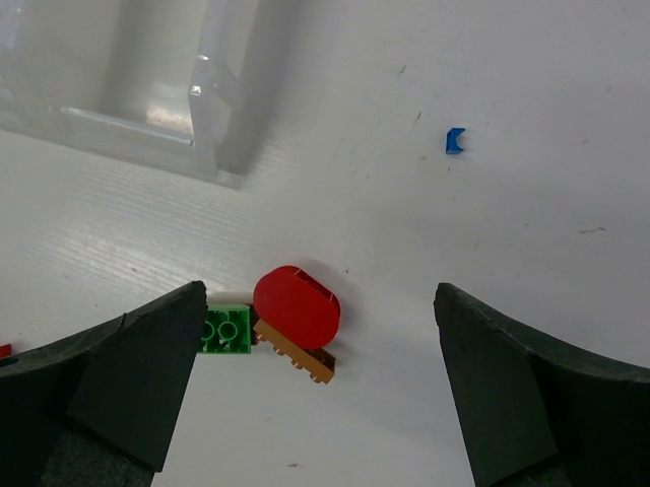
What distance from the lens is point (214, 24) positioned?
0.217 m

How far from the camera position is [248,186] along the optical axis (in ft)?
0.976

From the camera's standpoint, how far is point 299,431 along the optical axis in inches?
12.03

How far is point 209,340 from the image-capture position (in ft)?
0.903

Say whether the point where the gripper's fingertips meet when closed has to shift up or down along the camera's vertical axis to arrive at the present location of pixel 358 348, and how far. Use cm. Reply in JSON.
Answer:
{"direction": "down", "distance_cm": 6.2}

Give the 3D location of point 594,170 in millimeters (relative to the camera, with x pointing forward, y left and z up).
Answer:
(285, -189, 51)

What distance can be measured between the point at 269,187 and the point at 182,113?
3.37 inches

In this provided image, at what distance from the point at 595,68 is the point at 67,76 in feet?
1.193

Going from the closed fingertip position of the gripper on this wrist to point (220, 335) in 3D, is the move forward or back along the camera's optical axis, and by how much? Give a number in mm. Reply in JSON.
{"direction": "forward", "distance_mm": 123}

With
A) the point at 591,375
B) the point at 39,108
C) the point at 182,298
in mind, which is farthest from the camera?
the point at 39,108

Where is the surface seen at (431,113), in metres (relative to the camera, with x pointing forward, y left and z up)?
(0.288, -0.071, 0.093)

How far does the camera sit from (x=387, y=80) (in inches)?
11.36

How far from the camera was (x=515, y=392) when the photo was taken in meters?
0.083

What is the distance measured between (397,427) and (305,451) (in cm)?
7.4

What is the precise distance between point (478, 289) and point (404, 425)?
0.117 meters

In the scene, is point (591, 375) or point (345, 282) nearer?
point (591, 375)

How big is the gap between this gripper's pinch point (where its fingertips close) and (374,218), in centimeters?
15.3

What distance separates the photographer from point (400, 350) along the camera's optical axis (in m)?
0.298

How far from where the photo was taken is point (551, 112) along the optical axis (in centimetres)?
28.4

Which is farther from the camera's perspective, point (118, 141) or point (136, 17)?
point (136, 17)

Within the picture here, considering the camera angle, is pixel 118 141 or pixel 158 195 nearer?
pixel 118 141

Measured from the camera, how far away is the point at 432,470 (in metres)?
0.302

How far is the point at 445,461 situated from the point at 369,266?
160 mm

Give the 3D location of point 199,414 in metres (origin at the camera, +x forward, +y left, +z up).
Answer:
(0.309, 0.104, -0.135)

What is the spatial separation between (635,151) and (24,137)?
1.493 ft

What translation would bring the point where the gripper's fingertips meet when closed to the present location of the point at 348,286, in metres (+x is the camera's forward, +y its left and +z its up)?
(0.149, -0.017, -0.015)

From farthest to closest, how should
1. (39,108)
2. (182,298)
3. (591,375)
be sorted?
(39,108) → (182,298) → (591,375)
